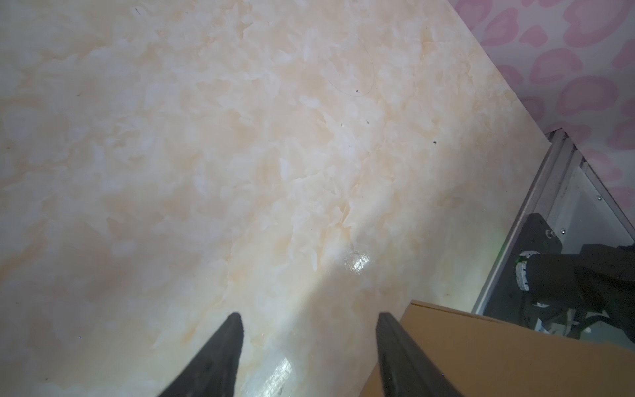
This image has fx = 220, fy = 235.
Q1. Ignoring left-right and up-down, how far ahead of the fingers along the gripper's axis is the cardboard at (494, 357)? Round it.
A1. 3 centimeters

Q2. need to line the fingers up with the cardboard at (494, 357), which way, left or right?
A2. Right

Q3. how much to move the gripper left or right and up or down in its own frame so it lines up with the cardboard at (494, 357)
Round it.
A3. Right: 13 centimeters / down: 7 centimeters

